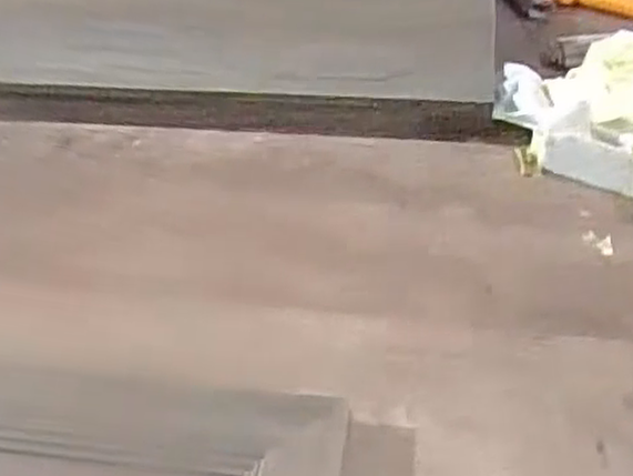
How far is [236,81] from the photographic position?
2.026ft

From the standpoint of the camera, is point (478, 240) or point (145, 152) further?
point (145, 152)

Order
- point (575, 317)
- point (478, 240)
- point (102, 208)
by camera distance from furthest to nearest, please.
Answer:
point (102, 208) → point (478, 240) → point (575, 317)

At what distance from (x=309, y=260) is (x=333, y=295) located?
34 millimetres

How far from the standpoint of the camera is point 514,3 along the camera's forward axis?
2.338 ft

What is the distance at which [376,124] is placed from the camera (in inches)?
23.90

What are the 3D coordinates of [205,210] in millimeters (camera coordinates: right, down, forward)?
(-77, -20, 576)

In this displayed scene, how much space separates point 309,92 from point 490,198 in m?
0.151

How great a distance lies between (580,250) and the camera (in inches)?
20.36

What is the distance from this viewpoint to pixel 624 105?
534 mm

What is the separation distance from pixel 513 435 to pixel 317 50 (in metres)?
0.321

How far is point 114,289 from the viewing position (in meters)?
0.527

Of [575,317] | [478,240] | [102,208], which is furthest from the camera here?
[102,208]

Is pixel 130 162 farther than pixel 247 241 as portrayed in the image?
Yes

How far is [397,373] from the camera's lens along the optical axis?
46.5 centimetres

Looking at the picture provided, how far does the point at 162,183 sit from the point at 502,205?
0.242 m

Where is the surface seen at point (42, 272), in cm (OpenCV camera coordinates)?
(-17.8, 2.2, 54.4)

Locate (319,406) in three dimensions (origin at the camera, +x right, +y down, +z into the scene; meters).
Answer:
(0.002, 0.084, 0.427)

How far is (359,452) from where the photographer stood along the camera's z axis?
42.2 centimetres

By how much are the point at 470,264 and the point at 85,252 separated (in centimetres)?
25.0

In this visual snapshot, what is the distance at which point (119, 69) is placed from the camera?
25.35 inches

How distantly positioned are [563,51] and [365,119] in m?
0.175

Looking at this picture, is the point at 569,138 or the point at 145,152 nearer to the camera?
the point at 569,138
